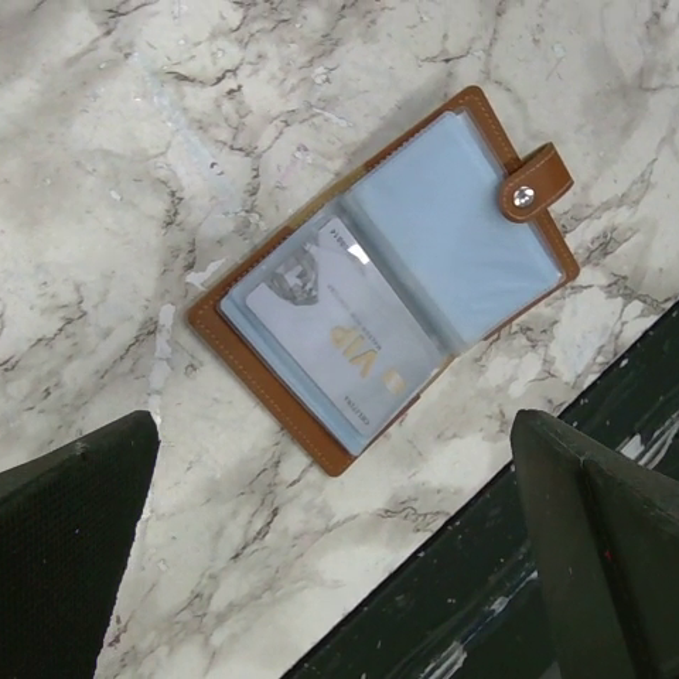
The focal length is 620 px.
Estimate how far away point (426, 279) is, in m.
0.279
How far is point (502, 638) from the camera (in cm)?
34.5
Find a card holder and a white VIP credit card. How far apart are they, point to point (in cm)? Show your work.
Card holder: at (422, 253), depth ≈ 27.4 cm
White VIP credit card: at (326, 304), depth ≈ 26.3 cm
Offset across the image ≈ 4.8 cm
Depth offset = 27.4 - 26.3 = 1.1 cm
Straight-line distance = √(offset across the image² + depth offset²) = √(4.8² + 1.1²) = 4.9 cm
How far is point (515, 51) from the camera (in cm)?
29.7
